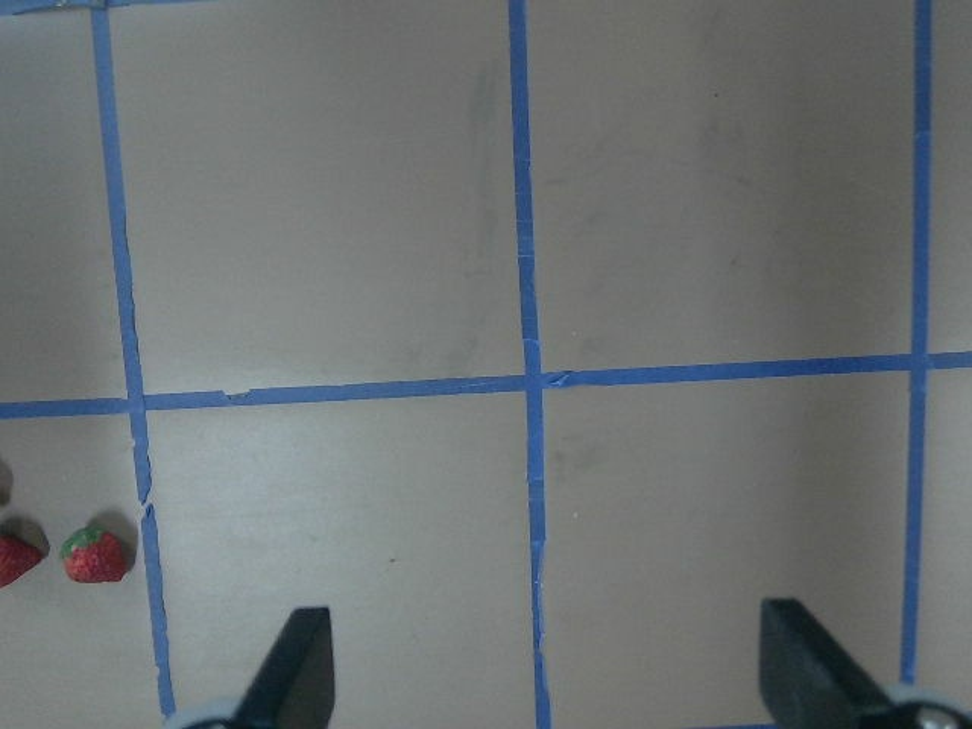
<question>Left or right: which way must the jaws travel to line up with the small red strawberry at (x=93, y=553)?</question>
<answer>From what I can see, left.</answer>
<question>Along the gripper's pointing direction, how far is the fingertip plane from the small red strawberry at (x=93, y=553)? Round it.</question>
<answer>0.25 m ahead.</answer>
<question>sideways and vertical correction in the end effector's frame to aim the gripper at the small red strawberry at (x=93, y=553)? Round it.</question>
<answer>The gripper should go 0.25 m left and 0.08 m down.</answer>
